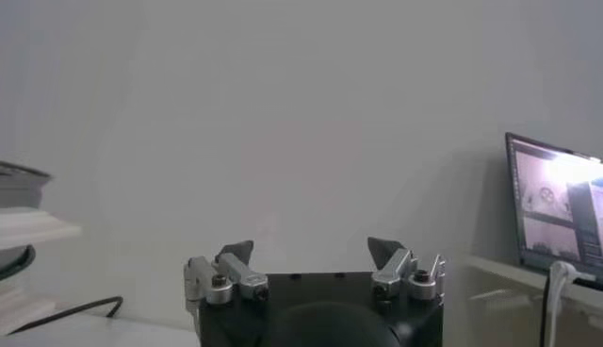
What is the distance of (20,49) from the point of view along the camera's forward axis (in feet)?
1.593

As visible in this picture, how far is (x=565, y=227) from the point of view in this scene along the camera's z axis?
1.935 feet

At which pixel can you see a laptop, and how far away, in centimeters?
[555, 212], 59.8 centimeters

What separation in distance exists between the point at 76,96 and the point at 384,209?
57.5cm

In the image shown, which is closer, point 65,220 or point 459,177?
point 65,220

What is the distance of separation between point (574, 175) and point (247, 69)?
70.7cm

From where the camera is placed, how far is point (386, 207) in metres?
0.607

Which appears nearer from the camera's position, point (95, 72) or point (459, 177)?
point (95, 72)

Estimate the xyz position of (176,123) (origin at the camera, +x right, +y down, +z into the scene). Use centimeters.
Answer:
(-22.0, -9.6, 53.6)

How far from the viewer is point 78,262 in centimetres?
50.4

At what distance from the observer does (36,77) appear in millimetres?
492

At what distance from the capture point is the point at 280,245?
0.566 m

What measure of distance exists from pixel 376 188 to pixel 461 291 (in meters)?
0.278

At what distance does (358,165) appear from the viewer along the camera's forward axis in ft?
1.963

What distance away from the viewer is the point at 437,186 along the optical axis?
2.066ft

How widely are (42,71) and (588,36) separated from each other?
3.666ft

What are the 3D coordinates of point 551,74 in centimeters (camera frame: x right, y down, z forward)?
(56.1, -23.6, 69.5)

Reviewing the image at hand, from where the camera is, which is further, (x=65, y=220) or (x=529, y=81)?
(x=529, y=81)
